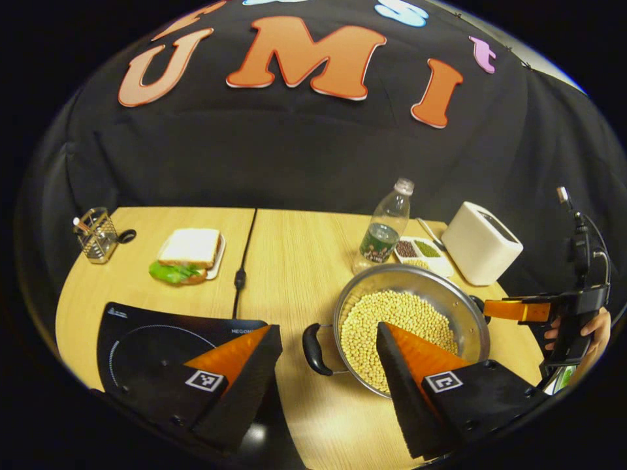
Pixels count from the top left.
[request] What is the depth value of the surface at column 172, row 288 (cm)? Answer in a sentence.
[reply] The depth of the surface at column 172, row 288 is 29.3 cm.
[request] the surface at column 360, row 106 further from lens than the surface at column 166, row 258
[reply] yes
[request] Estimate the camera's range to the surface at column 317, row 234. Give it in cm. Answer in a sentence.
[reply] The distance between the lens and the surface at column 317, row 234 is 50.6 cm.
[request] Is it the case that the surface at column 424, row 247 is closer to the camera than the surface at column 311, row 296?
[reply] no
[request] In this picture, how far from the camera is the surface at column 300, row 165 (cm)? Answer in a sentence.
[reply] Judging by eye, the surface at column 300, row 165 is 51.6 cm from the camera.
